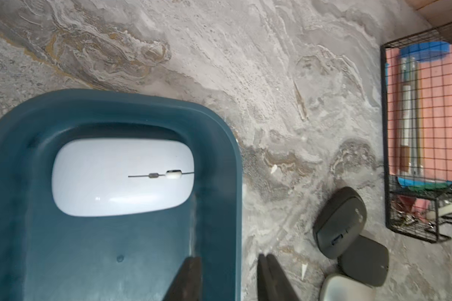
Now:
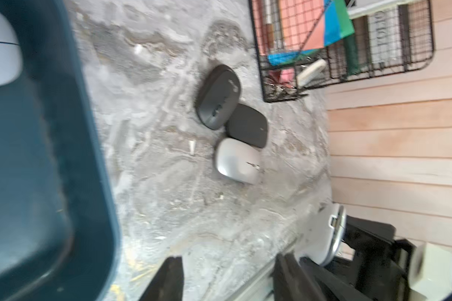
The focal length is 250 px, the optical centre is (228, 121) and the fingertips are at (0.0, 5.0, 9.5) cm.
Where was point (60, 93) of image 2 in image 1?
[216, 216]
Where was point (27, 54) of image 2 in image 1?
[197, 176]
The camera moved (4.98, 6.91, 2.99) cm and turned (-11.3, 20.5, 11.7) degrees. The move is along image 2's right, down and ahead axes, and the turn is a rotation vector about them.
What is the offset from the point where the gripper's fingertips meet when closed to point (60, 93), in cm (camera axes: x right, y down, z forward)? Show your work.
In image 1: (216, 216)
Lens distortion: small, but non-square pixels can throw off triangulation
Estimated depth ~ 19.1 cm
Right of the camera = (x - centre x) * depth / focal length = (60 - 228) * 19.1 / 250 = -12.8 cm
Down from the camera = (y - centre y) * depth / focal length = (93 - 121) * 19.1 / 250 = -2.1 cm
From the fingertips = (right, down, depth) - fingertips = (-12.8, -2.1, 19.1) - (0.0, 5.0, 9.5) = (-12.8, -7.1, 9.6) cm
Is that point where the fingertips would close? no
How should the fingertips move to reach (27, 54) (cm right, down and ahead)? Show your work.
In image 1: (197, 176)
Lens distortion: small, but non-square pixels can throw off triangulation
Estimated depth ~ 19.8 cm
Right of the camera ~ -15.9 cm
Down from the camera ~ -5.0 cm
From the fingertips = (right, down, depth) - fingertips = (-15.9, -5.0, 19.8) - (0.0, 5.0, 9.5) = (-15.9, -10.0, 10.3) cm
Is that point where the fingertips would close? no
